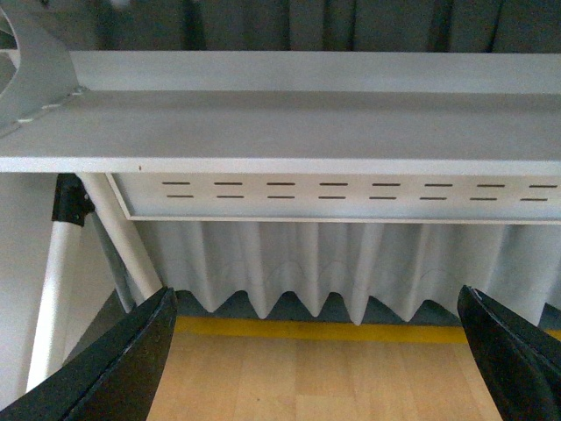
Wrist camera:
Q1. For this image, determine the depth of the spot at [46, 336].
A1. About 48.8 cm.

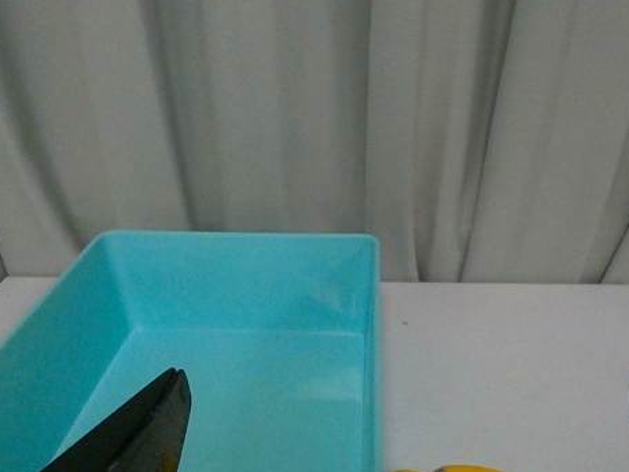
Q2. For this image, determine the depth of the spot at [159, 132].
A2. About 49.7 cm.

